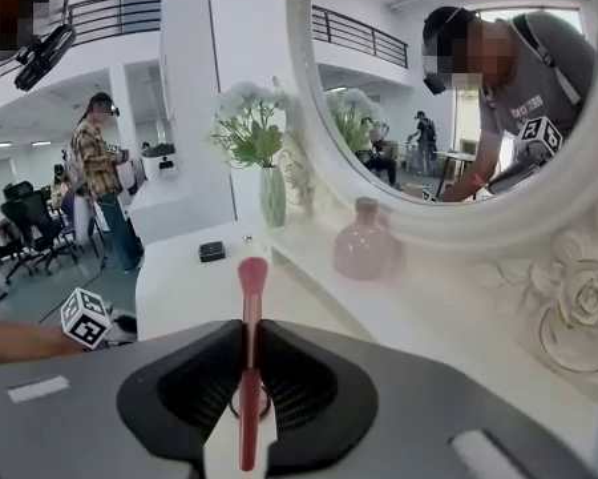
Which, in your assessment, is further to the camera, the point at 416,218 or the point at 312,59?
the point at 312,59

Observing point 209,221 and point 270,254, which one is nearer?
point 270,254

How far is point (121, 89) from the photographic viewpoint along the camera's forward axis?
5.415ft

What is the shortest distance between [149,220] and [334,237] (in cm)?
101.4

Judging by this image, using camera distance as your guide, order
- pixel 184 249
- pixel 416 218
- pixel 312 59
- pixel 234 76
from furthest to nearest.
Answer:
pixel 234 76, pixel 184 249, pixel 312 59, pixel 416 218

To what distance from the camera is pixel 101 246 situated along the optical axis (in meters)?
1.829

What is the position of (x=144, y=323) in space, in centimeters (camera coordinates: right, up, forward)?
(-28.7, -17.2, 30.3)

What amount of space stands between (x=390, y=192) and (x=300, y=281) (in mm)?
242

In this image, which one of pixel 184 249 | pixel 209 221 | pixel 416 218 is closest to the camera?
pixel 416 218

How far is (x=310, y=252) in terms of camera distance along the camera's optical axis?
0.358 metres

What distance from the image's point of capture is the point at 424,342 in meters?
0.205

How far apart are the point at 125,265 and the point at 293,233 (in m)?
1.899

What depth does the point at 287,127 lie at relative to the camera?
37.0cm

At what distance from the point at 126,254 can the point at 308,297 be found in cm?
187.0

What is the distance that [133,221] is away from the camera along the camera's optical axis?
2.790 ft

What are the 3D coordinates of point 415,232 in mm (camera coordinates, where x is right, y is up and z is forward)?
(165, 8, 279)

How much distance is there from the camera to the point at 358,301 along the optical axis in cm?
26.4

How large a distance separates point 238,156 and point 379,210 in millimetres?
264

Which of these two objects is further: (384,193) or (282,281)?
(282,281)

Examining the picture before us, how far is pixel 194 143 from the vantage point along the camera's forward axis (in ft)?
2.908

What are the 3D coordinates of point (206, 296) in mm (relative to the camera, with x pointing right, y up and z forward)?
(-186, -121, 382)

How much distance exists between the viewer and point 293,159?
40.1cm

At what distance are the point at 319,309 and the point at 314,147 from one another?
0.313 metres
